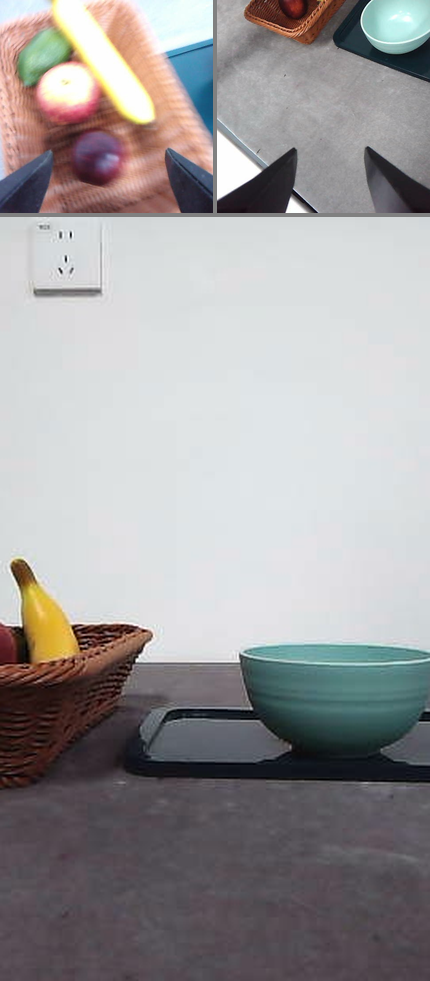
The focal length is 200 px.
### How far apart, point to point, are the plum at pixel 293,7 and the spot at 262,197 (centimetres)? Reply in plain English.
Straight line: 43.3 centimetres.

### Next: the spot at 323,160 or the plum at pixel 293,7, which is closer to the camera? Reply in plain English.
The spot at 323,160 sits closer.

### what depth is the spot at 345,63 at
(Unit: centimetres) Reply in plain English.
Roughly 37.7 centimetres from the viewpoint.

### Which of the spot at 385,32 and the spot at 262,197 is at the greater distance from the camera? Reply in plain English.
The more distant is the spot at 385,32.

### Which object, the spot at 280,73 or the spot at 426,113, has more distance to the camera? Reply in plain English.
It would be the spot at 280,73.

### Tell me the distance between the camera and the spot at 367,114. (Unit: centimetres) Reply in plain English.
32.0 centimetres, roughly.

